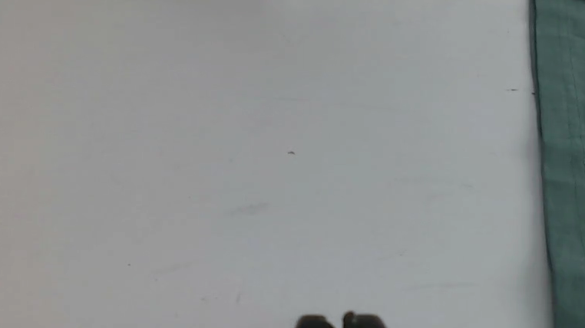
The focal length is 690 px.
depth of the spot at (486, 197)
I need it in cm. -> 34.0 cm.
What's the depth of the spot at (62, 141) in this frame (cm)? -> 39.5 cm.
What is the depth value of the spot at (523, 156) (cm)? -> 36.4 cm.
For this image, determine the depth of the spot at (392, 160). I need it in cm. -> 36.7 cm.
